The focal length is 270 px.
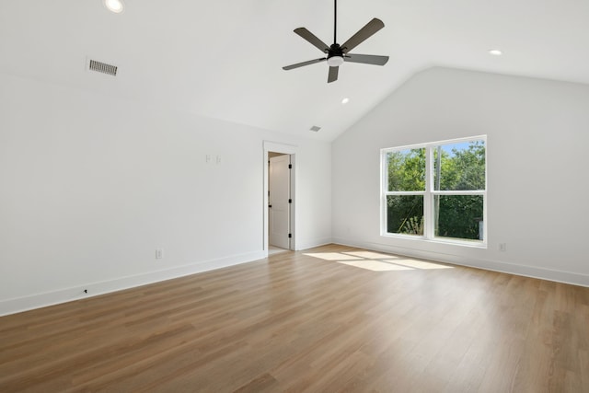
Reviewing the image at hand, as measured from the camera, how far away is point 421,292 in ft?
11.2

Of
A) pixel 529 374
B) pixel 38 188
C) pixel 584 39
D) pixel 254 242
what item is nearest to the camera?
pixel 529 374

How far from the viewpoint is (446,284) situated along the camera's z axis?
12.1 feet

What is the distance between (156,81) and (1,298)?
2.90 m

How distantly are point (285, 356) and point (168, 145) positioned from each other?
128 inches

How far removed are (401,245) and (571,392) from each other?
147 inches

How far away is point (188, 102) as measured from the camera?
3994 millimetres

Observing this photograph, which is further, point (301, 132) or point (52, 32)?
point (301, 132)

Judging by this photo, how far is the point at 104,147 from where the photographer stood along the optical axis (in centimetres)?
344

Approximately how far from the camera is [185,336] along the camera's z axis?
241cm

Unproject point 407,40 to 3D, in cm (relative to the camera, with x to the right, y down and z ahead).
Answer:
(165, -228, 399)

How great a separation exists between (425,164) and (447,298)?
9.27 feet

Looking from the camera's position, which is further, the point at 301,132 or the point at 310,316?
the point at 301,132

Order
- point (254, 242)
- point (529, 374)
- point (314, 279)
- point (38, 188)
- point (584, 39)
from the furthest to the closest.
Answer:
point (254, 242), point (314, 279), point (38, 188), point (584, 39), point (529, 374)

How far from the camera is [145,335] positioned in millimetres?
2428

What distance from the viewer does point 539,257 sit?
394cm

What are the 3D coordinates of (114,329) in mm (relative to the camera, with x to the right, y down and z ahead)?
(-1685, 1241, 2551)

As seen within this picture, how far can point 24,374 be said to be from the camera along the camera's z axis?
1.91 metres

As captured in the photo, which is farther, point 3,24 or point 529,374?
point 3,24

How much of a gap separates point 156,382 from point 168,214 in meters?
2.57

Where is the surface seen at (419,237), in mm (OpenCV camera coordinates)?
(2439, 810, 5328)

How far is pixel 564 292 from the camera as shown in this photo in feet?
11.1

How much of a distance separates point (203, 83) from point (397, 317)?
375 centimetres
